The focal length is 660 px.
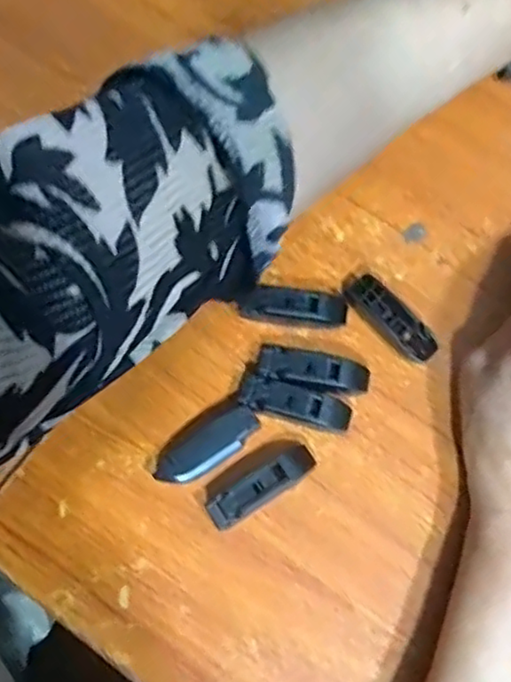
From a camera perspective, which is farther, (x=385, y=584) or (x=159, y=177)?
(x=385, y=584)

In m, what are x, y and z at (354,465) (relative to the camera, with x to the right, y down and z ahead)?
(0.050, 0.063, 0.326)

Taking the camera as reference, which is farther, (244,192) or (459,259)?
(459,259)

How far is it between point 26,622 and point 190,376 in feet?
0.961

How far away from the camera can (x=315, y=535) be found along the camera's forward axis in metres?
0.318

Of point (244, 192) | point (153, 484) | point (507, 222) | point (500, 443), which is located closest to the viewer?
point (244, 192)

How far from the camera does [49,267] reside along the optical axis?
19.7 cm

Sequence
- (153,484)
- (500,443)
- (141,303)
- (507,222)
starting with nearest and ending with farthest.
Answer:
(141,303), (500,443), (153,484), (507,222)

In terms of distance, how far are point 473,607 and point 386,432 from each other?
9.4 cm

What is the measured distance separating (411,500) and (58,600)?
0.571 ft

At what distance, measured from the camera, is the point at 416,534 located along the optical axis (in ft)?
1.026

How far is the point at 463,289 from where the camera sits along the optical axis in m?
0.351

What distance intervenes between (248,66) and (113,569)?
22.9cm

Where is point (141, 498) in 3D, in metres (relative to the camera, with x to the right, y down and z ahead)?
(-0.055, 0.078, 0.326)

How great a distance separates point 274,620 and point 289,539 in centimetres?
3.8

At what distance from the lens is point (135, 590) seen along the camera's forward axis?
0.313m

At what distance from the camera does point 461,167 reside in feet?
1.218

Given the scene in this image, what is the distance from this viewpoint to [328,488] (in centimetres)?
32.3

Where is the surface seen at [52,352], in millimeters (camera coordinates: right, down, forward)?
(-59, 4, 200)

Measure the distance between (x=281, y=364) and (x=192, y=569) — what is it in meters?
0.108

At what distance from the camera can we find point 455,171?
14.61 inches

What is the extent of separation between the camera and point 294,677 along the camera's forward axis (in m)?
0.298

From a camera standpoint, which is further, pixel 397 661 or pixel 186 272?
pixel 397 661
